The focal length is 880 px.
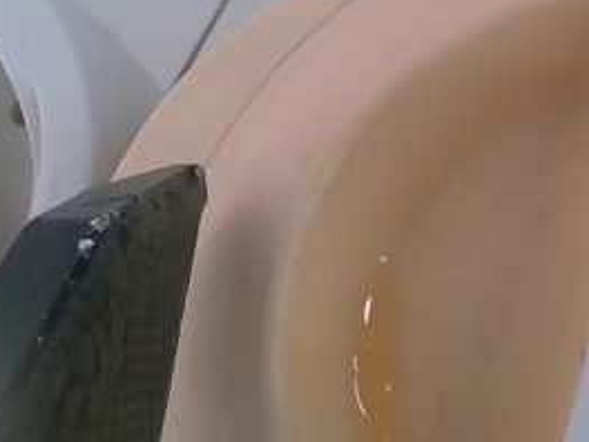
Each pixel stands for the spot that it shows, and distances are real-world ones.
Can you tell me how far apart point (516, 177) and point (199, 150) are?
42 millimetres

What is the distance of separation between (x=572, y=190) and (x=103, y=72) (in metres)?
0.076

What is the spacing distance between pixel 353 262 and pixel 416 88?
24mm

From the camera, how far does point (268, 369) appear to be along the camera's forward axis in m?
0.101

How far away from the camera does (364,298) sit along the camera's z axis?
0.375ft

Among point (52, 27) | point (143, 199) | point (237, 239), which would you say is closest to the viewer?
point (143, 199)

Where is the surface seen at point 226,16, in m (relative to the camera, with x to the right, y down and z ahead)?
(-0.023, -0.071, 0.304)

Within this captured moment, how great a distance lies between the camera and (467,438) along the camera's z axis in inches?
4.07

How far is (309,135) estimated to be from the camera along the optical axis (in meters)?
0.113

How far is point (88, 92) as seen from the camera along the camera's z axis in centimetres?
13.5

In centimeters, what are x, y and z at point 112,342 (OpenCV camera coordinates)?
(-1.5, 1.0, 7.7)

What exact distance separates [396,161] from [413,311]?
0.063 feet

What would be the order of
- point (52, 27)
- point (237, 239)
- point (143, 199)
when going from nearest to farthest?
point (143, 199) → point (237, 239) → point (52, 27)

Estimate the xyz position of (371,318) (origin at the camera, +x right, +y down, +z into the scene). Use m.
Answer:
(0.010, 0.012, 0.114)

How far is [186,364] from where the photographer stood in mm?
106

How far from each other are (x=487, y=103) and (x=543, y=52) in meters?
0.010

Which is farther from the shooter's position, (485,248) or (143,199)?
(485,248)

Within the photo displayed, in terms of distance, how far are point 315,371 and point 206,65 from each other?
47 mm

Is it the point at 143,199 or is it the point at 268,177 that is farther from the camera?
the point at 268,177

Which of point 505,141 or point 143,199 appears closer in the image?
point 143,199

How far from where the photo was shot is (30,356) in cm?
6.5

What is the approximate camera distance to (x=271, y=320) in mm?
103

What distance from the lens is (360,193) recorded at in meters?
0.112
